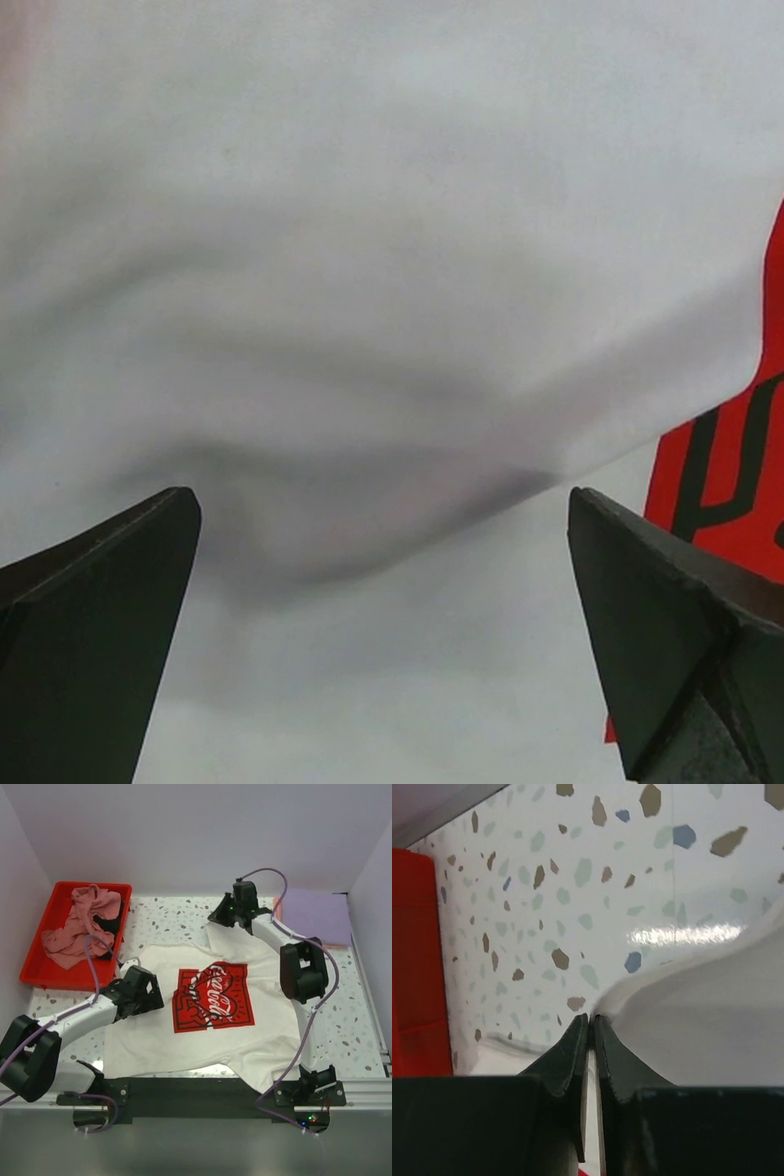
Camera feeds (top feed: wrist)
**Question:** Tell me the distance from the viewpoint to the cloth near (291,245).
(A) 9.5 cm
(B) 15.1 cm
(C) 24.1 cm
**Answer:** B

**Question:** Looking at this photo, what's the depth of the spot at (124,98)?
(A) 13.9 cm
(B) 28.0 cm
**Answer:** A

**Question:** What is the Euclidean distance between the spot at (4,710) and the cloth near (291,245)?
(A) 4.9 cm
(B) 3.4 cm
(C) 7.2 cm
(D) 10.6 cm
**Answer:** D

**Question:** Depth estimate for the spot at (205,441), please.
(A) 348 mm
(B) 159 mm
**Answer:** B

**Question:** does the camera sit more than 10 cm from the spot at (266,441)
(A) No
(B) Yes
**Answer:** B

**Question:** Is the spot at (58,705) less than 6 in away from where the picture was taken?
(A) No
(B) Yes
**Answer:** B

